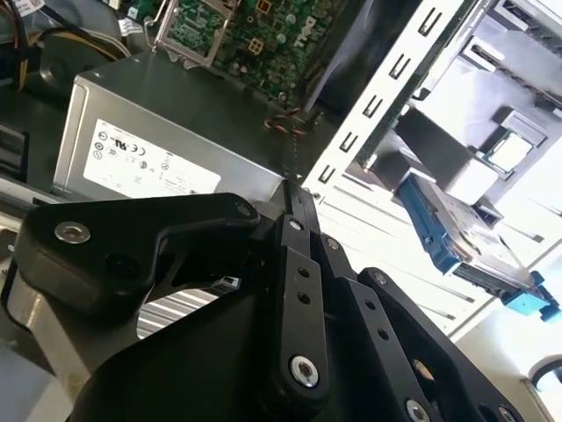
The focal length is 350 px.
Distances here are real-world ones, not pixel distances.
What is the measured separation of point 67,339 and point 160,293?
0.03m

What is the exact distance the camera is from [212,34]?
30.3 centimetres

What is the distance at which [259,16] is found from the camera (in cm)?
29.5

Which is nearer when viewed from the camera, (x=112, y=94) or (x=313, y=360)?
(x=313, y=360)

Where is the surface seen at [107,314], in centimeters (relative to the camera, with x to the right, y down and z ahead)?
(-3.3, 2.0, 6.7)

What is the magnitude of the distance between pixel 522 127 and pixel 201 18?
0.32 metres

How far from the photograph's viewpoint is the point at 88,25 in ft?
1.01

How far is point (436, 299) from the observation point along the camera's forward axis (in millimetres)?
487

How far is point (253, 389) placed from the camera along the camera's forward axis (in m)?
0.06

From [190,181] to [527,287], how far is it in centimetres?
27.0

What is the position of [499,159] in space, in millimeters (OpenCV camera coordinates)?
(226, -53, 356)

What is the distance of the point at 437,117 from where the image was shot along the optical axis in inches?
13.54

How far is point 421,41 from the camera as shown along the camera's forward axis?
163mm

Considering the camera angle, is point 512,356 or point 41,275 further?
point 512,356

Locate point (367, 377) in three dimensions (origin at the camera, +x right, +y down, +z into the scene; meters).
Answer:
(0.018, 0.034, 0.071)

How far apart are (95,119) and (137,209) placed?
144mm

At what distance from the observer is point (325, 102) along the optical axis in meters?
0.20

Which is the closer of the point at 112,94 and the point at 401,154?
the point at 112,94

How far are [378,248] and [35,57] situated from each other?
16.19 inches

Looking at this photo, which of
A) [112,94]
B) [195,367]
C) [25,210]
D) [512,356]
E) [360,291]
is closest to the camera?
[195,367]

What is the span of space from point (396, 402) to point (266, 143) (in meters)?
0.21

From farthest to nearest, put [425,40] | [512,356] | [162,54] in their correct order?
[512,356]
[162,54]
[425,40]

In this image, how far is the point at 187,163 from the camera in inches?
8.44
